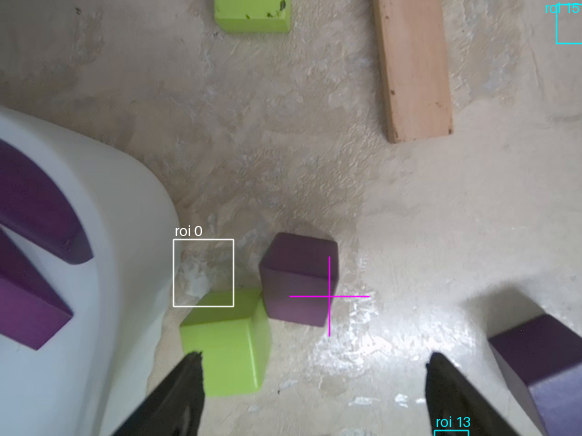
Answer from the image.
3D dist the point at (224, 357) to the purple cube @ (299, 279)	1.9 inches
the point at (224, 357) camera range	5.2 inches
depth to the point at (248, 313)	5.2 inches
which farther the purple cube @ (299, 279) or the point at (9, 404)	The point at (9, 404)
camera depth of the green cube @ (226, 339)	5.1 inches
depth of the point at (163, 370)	6.8 inches
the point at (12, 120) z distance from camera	3.4 inches
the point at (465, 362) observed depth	5.9 inches
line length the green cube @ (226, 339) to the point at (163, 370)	2.5 inches
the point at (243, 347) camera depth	5.1 inches
